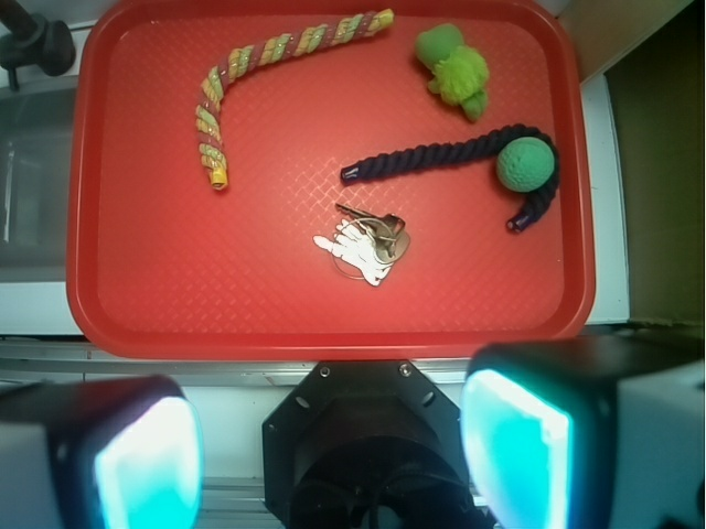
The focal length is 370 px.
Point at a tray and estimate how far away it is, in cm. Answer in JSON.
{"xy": [331, 344], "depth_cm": 26.6}
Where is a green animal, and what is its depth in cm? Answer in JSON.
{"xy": [453, 68], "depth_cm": 25.8}
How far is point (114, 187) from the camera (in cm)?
28.0
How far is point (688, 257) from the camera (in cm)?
23.8
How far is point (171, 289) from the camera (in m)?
0.276
